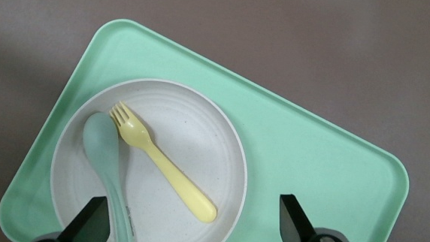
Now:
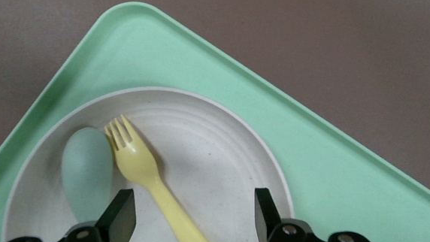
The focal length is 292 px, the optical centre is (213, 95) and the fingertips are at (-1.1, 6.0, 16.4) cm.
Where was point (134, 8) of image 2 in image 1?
[119, 23]
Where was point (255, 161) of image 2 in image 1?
[217, 122]
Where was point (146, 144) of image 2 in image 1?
[139, 120]
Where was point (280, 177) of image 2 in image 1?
[233, 132]
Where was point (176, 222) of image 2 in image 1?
[167, 171]
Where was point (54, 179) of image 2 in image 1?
[79, 150]
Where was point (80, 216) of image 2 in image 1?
[101, 173]
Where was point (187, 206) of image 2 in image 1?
[174, 159]
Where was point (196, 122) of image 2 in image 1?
[173, 101]
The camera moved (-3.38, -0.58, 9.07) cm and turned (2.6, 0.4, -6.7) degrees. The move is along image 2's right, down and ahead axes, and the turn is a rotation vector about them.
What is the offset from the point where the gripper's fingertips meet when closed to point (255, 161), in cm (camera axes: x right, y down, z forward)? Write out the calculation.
In image 1: (217, 122)
Lens distortion: small
With the camera's turn undone = (217, 122) rotated by (-2.6, -0.4, 6.7) degrees = (211, 136)
Shift in x = 211 - 255 = -44 px
Pixels from centre = 211 - 213 = -2 px
Depth = (focal length * move right - pixels from centre * move ahead) / shift = (292 * (-3.38) - (-2) * 9.07) / (-44) = (-986.96 - (-18.14)) / (-44) = -968.82 / (-44) = 22.0 cm
Right of the camera = (x - centre x) * depth / focal length = (255 - 213) * 22.0 / 292 = 3.2 cm
Down from the camera = (y - centre y) * depth / focal length = (161 - 95) * 22.0 / 292 = 5.0 cm
From the fingertips = (right, down, depth) - fingertips = (3.2, 5.0, 22.0) - (-1.1, 6.0, 16.4) = (4.3, -1.0, 5.6) cm
Is that point where the fingertips would close? no
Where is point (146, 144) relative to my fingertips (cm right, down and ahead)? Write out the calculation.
In image 1: (139, 120)
Lens distortion: small
With the camera's turn undone = (139, 120) rotated by (-2.6, -0.4, 6.7) degrees = (133, 124)
Shift in y = 124 - 144 = -20 px
Pixels from centre = 124 - 95 = 29 px
Depth = (focal length * move down - pixels from centre * move ahead) / shift = (292 * (-0.58) - 29 * 9.07) / (-20) = (-169.36 - 263.03) / (-20) = -432.39 / (-20) = 21.6 cm
Right of the camera = (x - centre x) * depth / focal length = (146 - 213) * 21.6 / 292 = -5.0 cm
Down from the camera = (y - centre y) * depth / focal length = (144 - 95) * 21.6 / 292 = 3.6 cm
From the fingertips = (right, down, depth) - fingertips = (-5.0, 3.6, 21.6) - (-1.1, 6.0, 16.4) = (-3.9, -2.4, 5.2) cm
Is that point where the fingertips would close? no
